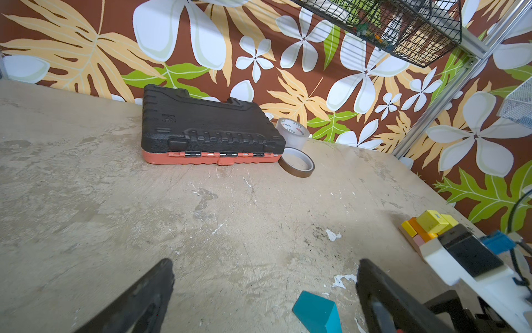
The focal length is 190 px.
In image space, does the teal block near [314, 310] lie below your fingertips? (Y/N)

Y.

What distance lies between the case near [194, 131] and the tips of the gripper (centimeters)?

About 26.7cm.

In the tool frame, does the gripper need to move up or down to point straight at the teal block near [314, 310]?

Shift down.

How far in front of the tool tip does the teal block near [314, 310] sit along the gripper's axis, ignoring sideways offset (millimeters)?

Around 55mm to go.

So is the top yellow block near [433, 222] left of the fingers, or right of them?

Hmm, right.

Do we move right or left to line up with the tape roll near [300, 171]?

Confirmed: right.

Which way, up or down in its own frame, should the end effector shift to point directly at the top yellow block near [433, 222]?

Shift down.

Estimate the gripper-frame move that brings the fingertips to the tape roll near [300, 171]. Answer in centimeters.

The gripper should go 8.3cm to the right, 11.1cm down and 30.2cm forward.

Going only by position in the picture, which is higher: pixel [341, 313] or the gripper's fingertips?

In the picture, the gripper's fingertips appear higher than pixel [341, 313].

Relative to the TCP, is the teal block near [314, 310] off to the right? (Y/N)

Y

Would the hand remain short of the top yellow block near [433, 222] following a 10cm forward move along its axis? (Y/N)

Y

